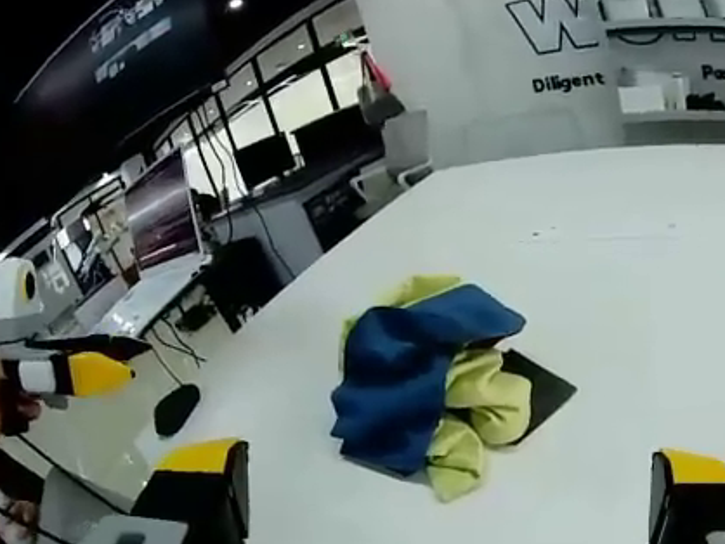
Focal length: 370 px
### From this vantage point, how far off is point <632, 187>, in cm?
57.1 cm, roughly.

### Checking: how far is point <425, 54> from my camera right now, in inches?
Estimated at 92.0 in.

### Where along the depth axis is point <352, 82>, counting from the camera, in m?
It's 3.453 m away.

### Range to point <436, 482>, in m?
About 0.247 m from the camera.

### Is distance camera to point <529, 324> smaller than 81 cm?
yes

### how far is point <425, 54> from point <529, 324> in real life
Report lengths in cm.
My estimate is 259.2 cm.

